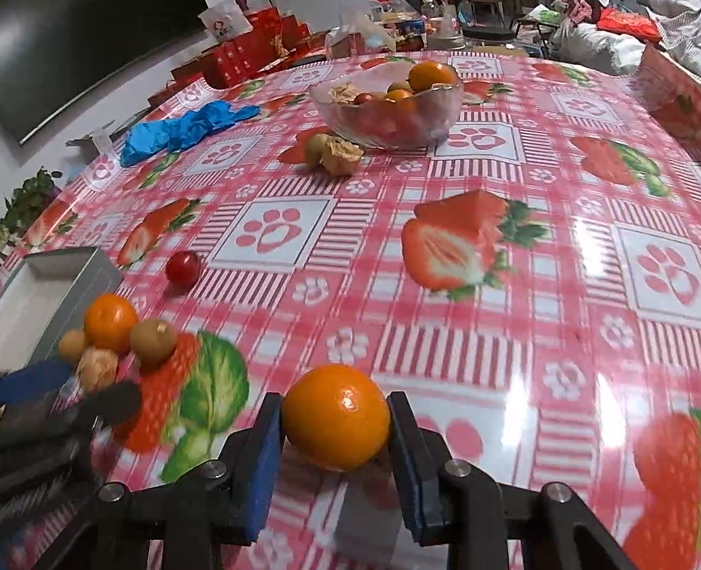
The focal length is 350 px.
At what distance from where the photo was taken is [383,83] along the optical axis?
0.971 feet

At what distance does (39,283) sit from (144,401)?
0.286m

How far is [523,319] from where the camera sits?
0.470ft

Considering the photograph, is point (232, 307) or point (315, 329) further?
point (232, 307)

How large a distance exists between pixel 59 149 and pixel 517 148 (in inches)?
82.52

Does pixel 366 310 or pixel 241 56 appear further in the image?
pixel 241 56

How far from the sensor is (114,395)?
0.128 metres

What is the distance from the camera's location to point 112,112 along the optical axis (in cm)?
157.4

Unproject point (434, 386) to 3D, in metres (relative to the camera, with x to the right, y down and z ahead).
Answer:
(0.034, 0.040, 0.133)

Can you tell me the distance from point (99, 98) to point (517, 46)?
7.009 feet

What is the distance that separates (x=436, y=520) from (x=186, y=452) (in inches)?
4.83

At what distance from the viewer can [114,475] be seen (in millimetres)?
129

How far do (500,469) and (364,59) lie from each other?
563 millimetres

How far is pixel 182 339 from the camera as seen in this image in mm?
180

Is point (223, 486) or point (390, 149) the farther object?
point (390, 149)

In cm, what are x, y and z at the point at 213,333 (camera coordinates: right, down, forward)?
(-7.4, 2.5, 17.7)

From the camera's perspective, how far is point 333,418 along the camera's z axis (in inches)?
3.73

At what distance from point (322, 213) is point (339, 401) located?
0.495ft

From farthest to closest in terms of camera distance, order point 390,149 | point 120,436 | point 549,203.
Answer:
point 390,149 → point 549,203 → point 120,436

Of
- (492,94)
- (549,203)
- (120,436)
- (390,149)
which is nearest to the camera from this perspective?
(120,436)

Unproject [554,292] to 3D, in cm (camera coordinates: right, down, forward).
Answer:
(9.9, 0.1, 14.9)

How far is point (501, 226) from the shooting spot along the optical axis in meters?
0.183

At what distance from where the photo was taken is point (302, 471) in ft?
0.395
